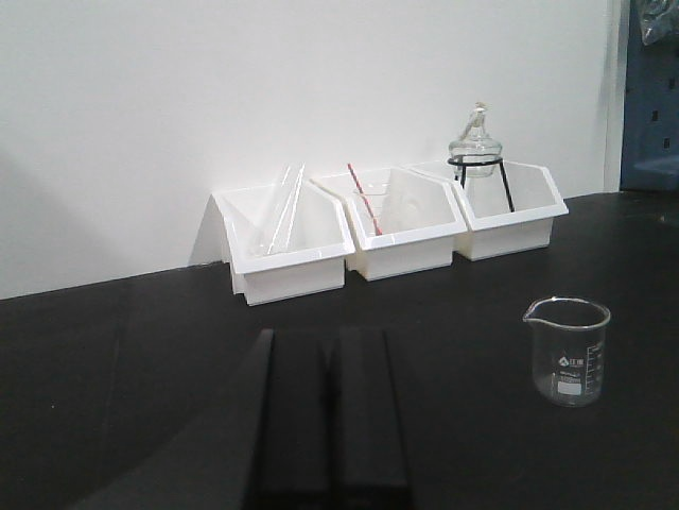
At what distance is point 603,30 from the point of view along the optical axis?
0.952 metres

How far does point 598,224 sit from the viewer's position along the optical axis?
84.4cm

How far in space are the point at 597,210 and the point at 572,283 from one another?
338 millimetres

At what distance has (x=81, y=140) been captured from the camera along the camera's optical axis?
29.23 inches

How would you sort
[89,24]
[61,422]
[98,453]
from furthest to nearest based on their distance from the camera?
[89,24] → [61,422] → [98,453]

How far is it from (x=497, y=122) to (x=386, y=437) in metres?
0.931

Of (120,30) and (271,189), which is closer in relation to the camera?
(120,30)

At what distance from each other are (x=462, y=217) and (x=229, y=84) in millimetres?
391

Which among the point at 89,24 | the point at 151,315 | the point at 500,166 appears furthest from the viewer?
the point at 500,166

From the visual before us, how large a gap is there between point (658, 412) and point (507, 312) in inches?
7.67

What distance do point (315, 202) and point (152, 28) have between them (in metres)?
0.332

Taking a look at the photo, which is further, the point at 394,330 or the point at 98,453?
the point at 394,330

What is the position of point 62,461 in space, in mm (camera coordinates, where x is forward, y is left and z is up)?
(408, 205, -178)

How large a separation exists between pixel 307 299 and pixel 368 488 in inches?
23.36

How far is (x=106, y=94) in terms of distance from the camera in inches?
29.03

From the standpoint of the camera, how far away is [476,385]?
456 millimetres

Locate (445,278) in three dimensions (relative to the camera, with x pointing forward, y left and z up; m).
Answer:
(0.688, -0.155, -0.062)

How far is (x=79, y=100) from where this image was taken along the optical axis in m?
0.729

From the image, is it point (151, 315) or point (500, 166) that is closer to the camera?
point (151, 315)

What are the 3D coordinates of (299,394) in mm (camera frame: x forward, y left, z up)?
(93, 5, -29)

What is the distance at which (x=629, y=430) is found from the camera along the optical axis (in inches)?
15.14

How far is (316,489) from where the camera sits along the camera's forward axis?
0.243 ft

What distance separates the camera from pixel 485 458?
369mm
